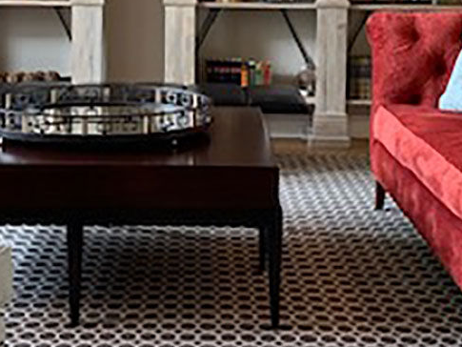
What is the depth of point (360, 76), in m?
6.31
